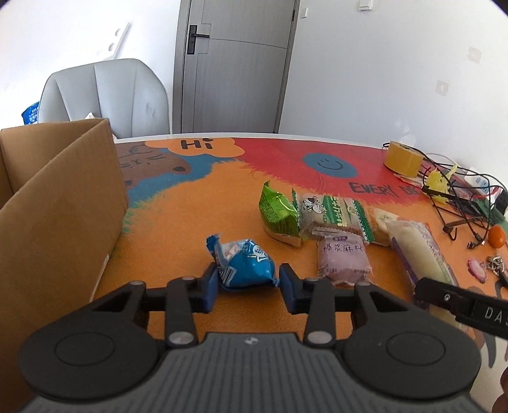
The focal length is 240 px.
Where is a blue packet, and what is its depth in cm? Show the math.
Position in the image: (244, 266)
Edges: (215, 263), (270, 258)
Apparent size = sqrt((270 - 215)**2 + (263 - 258)**2) = 55 px
Actual size ~ 3.4 cm
Distance from the camera = focal length * actual size / apparent size = 240 * 3.4 / 55 = 14.8 cm
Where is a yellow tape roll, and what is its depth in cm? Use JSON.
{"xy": [404, 161], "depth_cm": 38.4}
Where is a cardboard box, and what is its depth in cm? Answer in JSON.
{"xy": [64, 202], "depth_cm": 9.4}
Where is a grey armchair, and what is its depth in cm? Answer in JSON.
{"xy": [122, 91], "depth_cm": 66.1}
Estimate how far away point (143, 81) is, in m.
0.677
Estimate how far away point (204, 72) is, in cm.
151.8
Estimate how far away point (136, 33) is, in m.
1.163
